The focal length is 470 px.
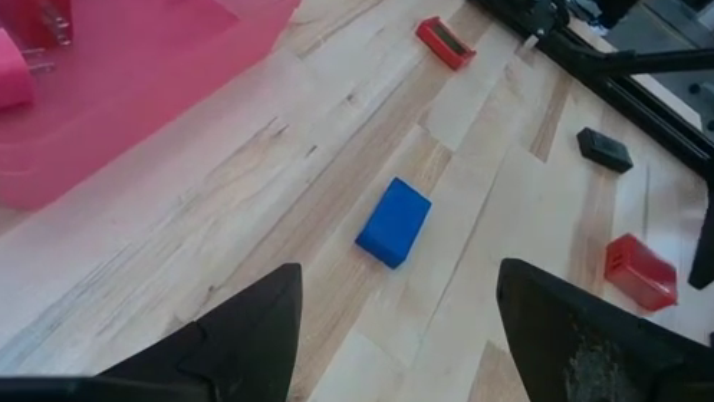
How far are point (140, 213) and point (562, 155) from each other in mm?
428

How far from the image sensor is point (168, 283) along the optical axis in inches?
10.20

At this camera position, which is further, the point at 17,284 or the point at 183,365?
the point at 17,284

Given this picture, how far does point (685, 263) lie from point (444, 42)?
1.174 feet

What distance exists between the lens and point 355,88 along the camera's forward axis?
41.8 centimetres

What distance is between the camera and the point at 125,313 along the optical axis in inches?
9.53

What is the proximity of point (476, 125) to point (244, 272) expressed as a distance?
29.1 centimetres

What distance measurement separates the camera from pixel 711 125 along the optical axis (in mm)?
3273

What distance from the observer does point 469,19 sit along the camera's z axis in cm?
59.1

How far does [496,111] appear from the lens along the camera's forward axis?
500mm

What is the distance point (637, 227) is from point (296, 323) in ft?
1.663

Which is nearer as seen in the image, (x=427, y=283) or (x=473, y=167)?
(x=427, y=283)

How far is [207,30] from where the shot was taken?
1.236ft

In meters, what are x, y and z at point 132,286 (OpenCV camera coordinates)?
(-0.120, 0.046, 0.250)

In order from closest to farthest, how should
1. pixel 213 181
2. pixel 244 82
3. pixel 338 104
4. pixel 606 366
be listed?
pixel 606 366 → pixel 213 181 → pixel 244 82 → pixel 338 104

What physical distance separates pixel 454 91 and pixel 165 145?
0.301m

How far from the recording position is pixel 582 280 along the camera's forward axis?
410 millimetres

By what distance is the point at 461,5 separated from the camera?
0.604 m

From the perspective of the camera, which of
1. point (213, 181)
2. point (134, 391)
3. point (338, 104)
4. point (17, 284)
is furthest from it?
point (338, 104)

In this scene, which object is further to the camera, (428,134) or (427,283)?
(428,134)

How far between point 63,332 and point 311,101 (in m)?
0.241

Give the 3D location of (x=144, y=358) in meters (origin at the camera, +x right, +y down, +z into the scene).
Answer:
(-0.029, 0.021, 0.063)

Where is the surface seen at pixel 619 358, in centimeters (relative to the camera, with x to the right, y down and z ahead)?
(3.6, 2.2, 6.3)
